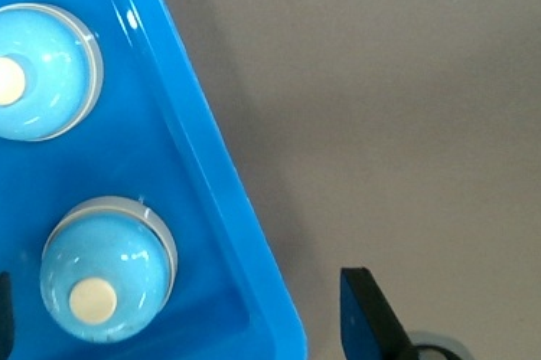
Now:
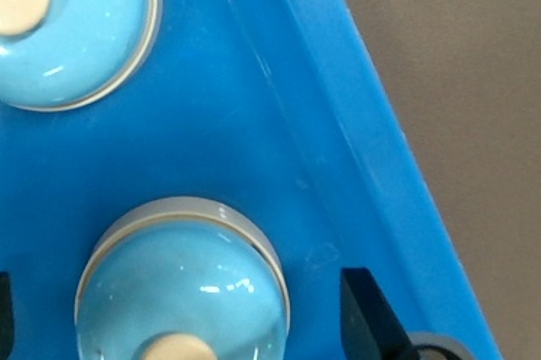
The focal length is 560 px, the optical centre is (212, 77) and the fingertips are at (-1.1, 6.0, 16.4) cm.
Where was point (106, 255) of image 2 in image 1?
[60, 230]
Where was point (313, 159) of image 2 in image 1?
[192, 174]
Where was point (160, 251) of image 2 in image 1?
[89, 229]
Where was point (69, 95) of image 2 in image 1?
[43, 132]
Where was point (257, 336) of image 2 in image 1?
[143, 280]
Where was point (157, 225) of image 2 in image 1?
[91, 214]
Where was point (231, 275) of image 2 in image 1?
[129, 245]
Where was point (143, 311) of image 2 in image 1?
[76, 264]
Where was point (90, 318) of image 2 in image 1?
[47, 268]
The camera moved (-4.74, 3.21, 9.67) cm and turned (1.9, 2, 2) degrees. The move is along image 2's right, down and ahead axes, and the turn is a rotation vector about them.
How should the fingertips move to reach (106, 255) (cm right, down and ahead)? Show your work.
In image 1: (60, 230)
Lens distortion: small
With the camera's turn undone = (60, 230) rotated by (-1.9, -2, -2) degrees = (43, 257)
Disparity in x = 43 - 106 = -63 px
Pixels from centre = 43 - 212 = -169 px
Depth = (focal length * move right - pixels from centre * move ahead) / disparity = (560 * (-4.74) - (-169) * 9.67) / (-63) = (-2654.4 - (-1634.23)) / (-63) = -1020.17 / (-63) = 16.2 cm
Right of the camera = (x - centre x) * depth / focal length = (106 - 212) * 16.2 / 560 = -3.1 cm
Down from the camera = (y - centre y) * depth / focal length = (255 - 77) * 16.2 / 560 = 5.1 cm
Offset = (right, down, depth) - fingertips = (-3.1, 5.1, 16.2) - (-1.1, 6.0, 16.4) = (-2.0, -0.9, -0.2) cm
If I closed now, would that point be between the fingertips? maybe
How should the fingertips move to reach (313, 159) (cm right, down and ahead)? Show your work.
In image 1: (192, 174)
Lens distortion: small
With the camera's turn undone = (192, 174) rotated by (-1.9, -2, -2) degrees = (176, 194)
Disparity in x = 176 - 313 = -137 px
Pixels from centre = 176 - 212 = -36 px
Depth = (focal length * move right - pixels from centre * move ahead) / disparity = (560 * (-4.74) - (-36) * 9.67) / (-137) = (-2654.4 - (-348.12)) / (-137) = -2306.28 / (-137) = 16.8 cm
Right of the camera = (x - centre x) * depth / focal length = (313 - 212) * 16.8 / 560 = 3.0 cm
Down from the camera = (y - centre y) * depth / focal length = (159 - 77) * 16.8 / 560 = 2.5 cm
Offset = (right, down, depth) - fingertips = (3.0, 2.5, 16.8) - (-1.1, 6.0, 16.4) = (4.1, -3.5, 0.4) cm
If I closed now, would that point be between the fingertips? no
